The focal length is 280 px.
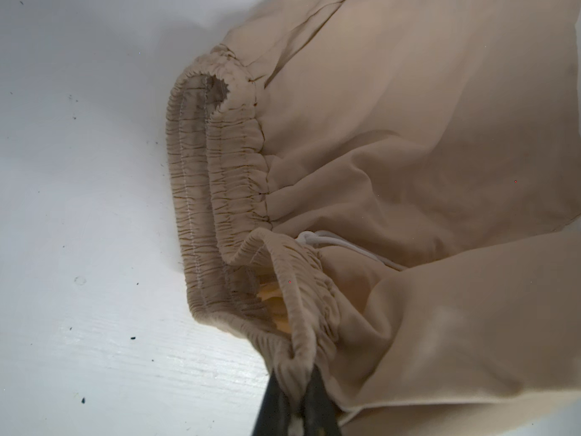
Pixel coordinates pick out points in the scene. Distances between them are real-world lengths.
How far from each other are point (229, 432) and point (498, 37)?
1.529ft

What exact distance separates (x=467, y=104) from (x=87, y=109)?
0.336m

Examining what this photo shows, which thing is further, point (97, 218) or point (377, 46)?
point (377, 46)

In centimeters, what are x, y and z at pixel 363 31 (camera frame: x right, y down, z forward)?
(6.3, -14.9, 24.0)

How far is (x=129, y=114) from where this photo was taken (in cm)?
19.1

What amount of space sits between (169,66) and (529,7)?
1.366 feet

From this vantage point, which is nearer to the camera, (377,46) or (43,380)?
(43,380)

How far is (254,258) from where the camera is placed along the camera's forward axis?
0.155m

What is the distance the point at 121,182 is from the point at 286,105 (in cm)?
12.4

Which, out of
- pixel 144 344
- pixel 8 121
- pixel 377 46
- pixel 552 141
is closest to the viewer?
pixel 8 121

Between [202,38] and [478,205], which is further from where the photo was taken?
[478,205]

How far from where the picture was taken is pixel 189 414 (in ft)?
0.713

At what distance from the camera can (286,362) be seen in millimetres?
84

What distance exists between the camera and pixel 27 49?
6.67 inches

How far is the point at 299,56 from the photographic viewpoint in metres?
0.211

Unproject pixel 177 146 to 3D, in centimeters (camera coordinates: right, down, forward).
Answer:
(-6.8, -4.0, 17.1)

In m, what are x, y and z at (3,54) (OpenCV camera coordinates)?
(-0.167, -0.089, 0.165)

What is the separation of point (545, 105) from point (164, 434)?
520 mm

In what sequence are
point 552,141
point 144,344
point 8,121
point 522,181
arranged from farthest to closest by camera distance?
point 552,141
point 522,181
point 144,344
point 8,121

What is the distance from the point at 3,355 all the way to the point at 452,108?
0.396m

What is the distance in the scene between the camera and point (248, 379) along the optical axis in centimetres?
23.4

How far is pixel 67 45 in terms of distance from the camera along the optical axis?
0.176 m

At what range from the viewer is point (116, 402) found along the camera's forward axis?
0.198 m
